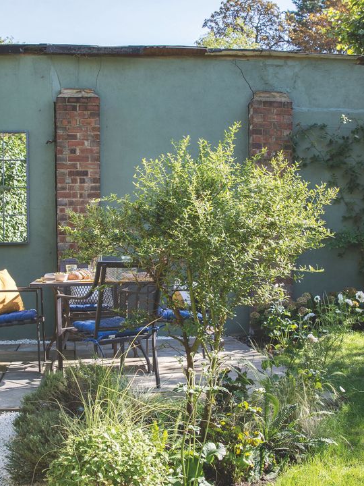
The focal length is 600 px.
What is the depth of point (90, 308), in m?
5.51
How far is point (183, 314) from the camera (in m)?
4.94
